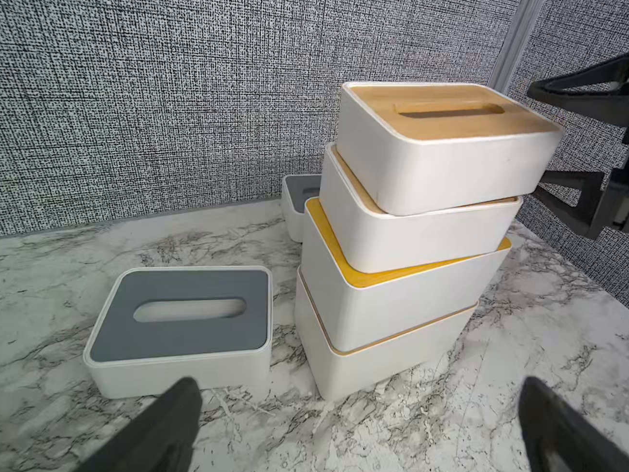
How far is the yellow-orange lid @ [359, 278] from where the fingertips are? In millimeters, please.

181 mm

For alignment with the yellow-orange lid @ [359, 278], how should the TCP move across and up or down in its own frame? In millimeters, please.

right: 7 mm and down: 86 mm

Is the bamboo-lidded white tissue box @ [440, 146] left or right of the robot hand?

right

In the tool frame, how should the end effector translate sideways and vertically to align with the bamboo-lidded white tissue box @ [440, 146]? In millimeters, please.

right: 61 mm and up: 23 mm

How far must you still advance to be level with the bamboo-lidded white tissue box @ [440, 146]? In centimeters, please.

16 cm

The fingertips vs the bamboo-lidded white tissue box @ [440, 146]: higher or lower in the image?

lower

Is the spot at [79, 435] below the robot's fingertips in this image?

yes

